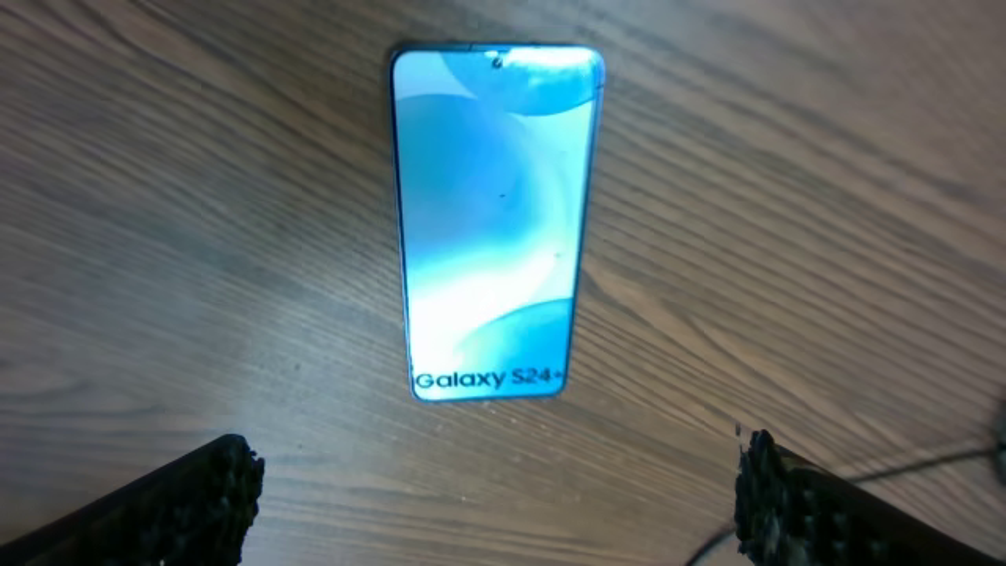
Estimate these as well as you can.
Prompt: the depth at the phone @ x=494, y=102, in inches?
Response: 7.2

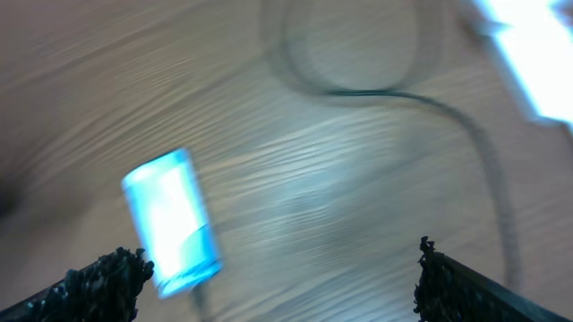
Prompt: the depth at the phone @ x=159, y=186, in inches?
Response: 14.1

